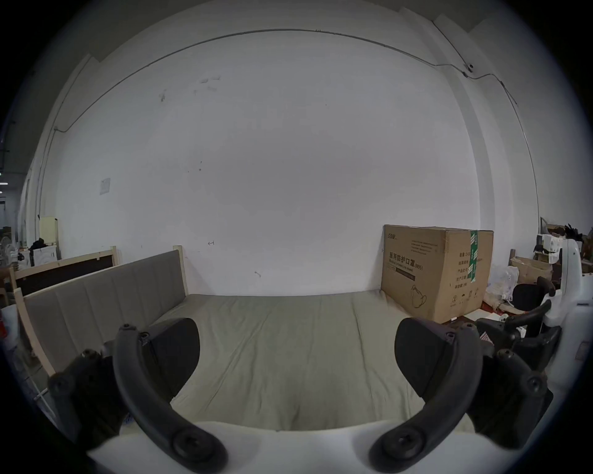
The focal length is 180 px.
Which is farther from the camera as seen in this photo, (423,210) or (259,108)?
(423,210)

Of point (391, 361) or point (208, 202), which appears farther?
point (208, 202)

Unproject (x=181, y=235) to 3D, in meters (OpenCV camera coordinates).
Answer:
(-0.868, -0.014, 1.139)

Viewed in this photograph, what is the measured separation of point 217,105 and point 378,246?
5.575 feet

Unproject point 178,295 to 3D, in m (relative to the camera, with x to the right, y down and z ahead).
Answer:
(-0.828, 0.403, 1.005)

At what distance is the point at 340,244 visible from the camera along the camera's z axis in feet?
3.96

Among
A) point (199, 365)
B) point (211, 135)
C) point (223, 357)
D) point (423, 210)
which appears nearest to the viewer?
point (199, 365)

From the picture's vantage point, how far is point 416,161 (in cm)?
115.9

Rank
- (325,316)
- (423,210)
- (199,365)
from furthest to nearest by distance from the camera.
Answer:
(423,210) > (325,316) > (199,365)

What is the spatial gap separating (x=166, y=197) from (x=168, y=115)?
781mm

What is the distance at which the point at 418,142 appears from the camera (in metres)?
1.13

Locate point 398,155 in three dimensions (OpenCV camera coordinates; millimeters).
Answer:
(813, -657, 1154)

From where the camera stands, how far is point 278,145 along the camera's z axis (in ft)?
3.68

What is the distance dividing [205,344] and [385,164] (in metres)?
1.59

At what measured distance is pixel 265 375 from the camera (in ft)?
1.58

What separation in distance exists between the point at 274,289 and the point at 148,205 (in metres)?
1.25

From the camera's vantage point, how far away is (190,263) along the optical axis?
1160 mm

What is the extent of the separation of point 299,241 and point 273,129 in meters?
0.83

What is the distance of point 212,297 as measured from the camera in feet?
3.69

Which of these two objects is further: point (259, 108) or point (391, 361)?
point (259, 108)

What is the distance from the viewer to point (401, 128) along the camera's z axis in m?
1.12

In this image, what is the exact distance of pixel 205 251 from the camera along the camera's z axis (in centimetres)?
116.0

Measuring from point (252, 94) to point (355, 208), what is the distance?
120.8cm
